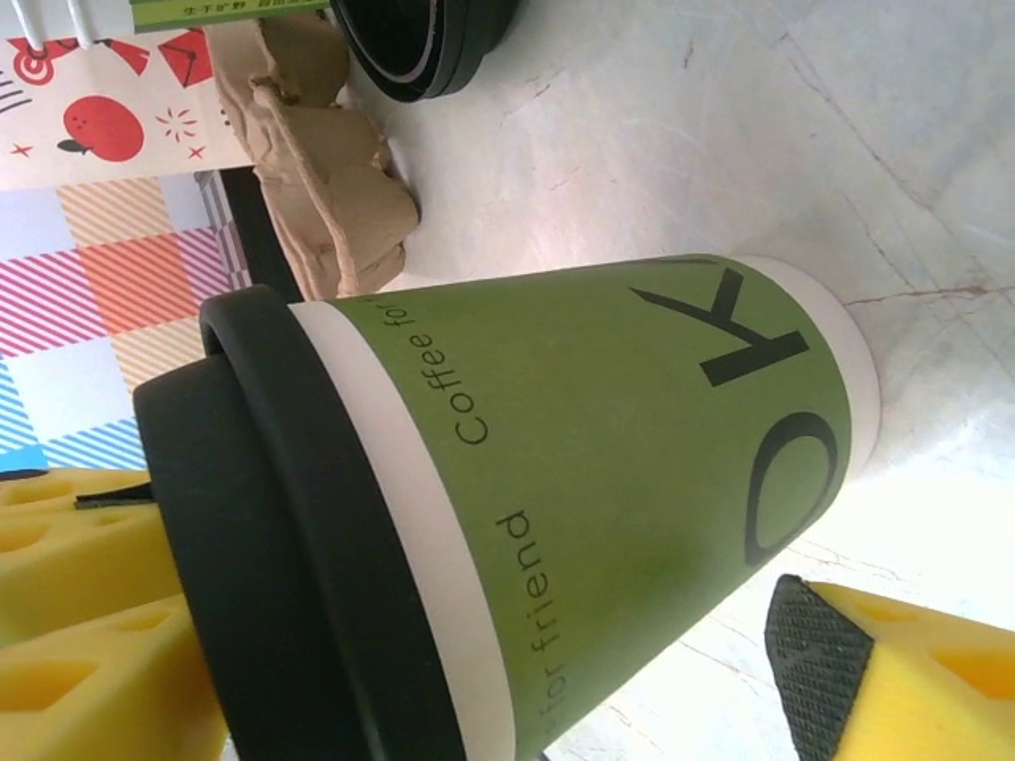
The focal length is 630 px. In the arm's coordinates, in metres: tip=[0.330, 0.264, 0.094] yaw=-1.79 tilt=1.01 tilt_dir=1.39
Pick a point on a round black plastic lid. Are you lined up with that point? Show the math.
Round black plastic lid: pixel (305, 603)
Going straight down, the gripper lands at: (844, 443)
Gap right in the picture ~ 0.006 m, ignoring height (the point only appears left of the landing spot because of the viewpoint)
Gap up in the picture ~ 0.026 m, ignoring height (the point only appears below the landing spot because of the viewpoint)
Picture right, in the arm's axes = (cos(yaw), sin(yaw)) = (cos(-1.79), sin(-1.79)) = (-0.217, -0.976)
Picture up, in the arm's axes = (-sin(yaw), cos(yaw)) = (0.976, -0.217)
Move = gap right * picture right + gap up * picture up = 0.006 * (-0.217, -0.976) + 0.026 * (0.976, -0.217) = (0.024, -0.011) m
Target = tip + move = (0.330, 0.264) + (0.024, -0.011) = (0.354, 0.253) m
Distance to move = sqrt(0.024**2 + (-0.011)**2) = 0.026 m
Lined up (within 0.02 m)? 0.026 >= 0.02, so no
